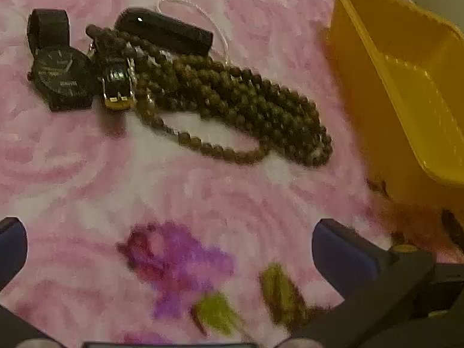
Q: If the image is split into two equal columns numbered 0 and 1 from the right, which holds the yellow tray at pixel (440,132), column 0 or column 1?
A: Column 0.
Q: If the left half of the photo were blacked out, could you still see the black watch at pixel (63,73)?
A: No.
